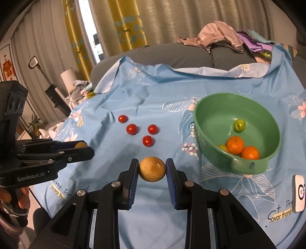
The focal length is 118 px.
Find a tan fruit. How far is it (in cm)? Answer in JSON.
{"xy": [152, 169], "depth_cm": 10.4}
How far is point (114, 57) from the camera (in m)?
0.628
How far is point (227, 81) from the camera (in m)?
0.452
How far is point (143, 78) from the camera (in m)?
0.592
